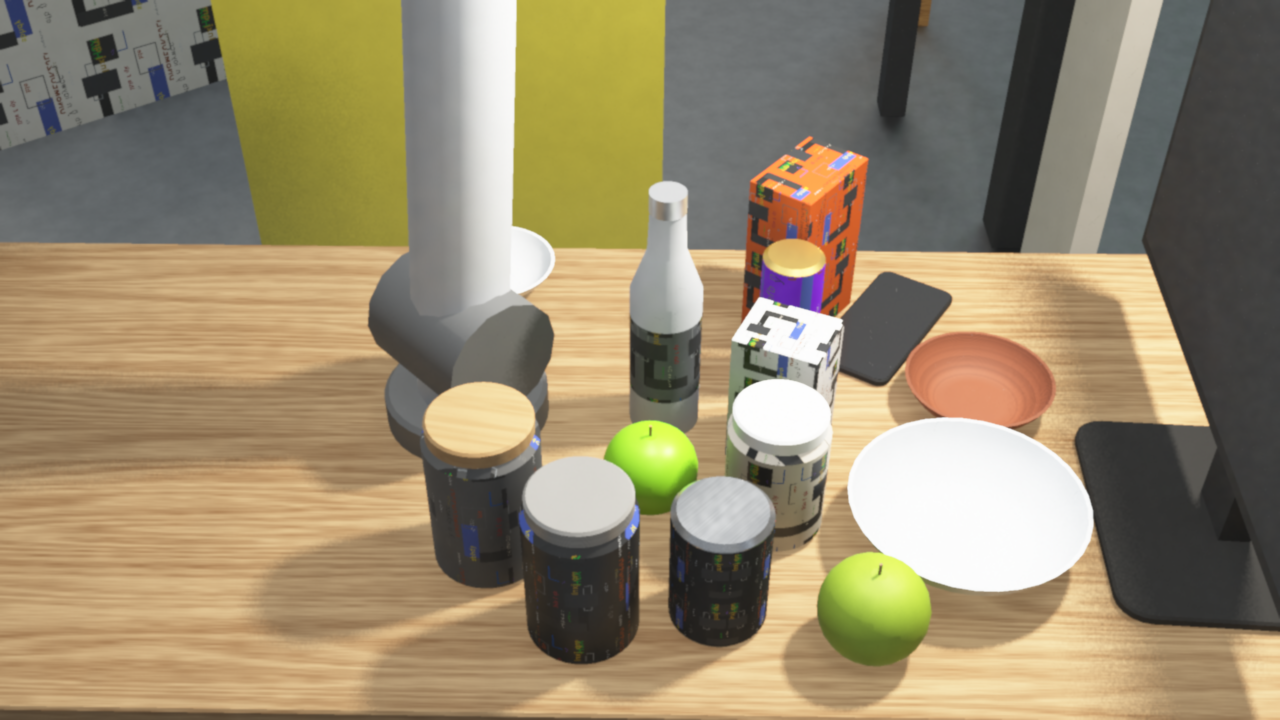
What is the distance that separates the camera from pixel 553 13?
2.141 m

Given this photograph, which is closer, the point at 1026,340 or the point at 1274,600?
the point at 1274,600

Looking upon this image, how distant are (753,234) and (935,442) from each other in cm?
24.8

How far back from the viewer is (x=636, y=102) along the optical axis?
2.238 m

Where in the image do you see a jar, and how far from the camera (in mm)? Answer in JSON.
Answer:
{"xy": [479, 480], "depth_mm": 976}

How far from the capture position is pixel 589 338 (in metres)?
1.293

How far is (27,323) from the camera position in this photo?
1.307 metres

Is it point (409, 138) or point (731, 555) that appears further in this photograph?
point (409, 138)

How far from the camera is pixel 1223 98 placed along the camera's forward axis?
109.0cm

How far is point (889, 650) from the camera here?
0.962 m

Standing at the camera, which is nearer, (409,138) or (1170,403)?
(409,138)

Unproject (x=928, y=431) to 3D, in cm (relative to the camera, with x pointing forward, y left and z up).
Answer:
(113.9, -23.8, -5.9)

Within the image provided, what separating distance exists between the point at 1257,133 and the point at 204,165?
2.627 metres

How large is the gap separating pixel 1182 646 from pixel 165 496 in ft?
2.636

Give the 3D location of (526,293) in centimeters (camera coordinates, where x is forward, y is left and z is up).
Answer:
(131.6, 10.8, 6.3)

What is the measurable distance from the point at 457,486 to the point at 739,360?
0.256m

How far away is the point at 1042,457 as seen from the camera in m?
1.113

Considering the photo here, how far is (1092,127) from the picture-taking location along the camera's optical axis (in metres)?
2.167
